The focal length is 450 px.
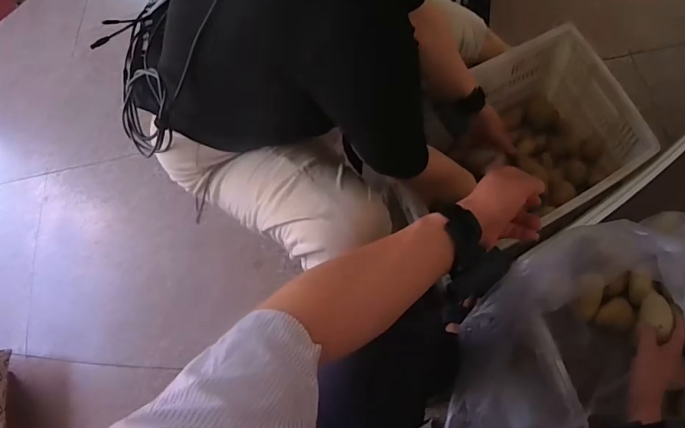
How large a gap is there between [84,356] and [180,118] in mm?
849

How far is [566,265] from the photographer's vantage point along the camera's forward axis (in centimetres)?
60.3

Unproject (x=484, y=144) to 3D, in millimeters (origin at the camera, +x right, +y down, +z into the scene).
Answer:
(286, -129, 867)

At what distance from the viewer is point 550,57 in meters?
0.899

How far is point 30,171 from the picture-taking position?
1.252m

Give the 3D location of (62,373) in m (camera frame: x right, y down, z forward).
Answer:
(-0.736, 0.477, 1.027)

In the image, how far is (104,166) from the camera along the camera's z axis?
4.040ft

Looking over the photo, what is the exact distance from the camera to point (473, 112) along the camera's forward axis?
0.779 m

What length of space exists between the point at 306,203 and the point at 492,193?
0.222m

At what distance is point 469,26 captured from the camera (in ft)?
2.705

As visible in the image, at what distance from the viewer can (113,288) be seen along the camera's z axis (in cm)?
109.2

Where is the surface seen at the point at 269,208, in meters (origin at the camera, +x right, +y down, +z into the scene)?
(-0.096, -0.008, 0.595)

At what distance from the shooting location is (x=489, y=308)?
69.5cm

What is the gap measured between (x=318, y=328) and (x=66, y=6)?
191.1cm

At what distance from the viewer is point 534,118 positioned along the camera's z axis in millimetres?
993
